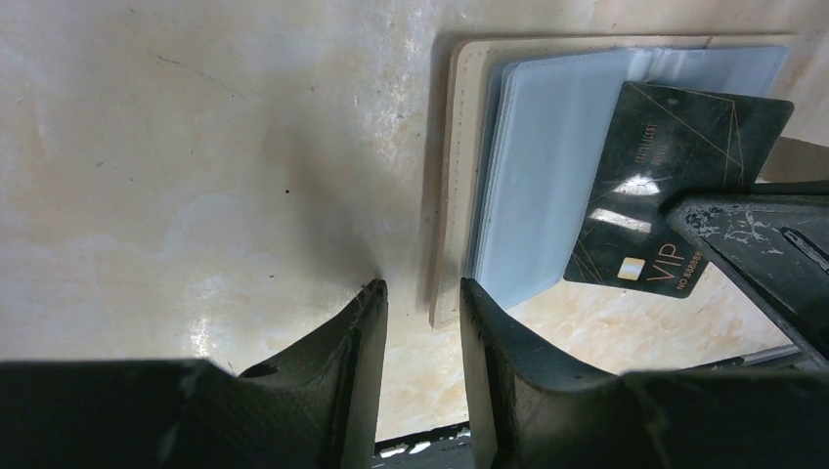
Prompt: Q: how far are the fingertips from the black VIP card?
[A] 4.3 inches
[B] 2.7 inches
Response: [A] 4.3 inches

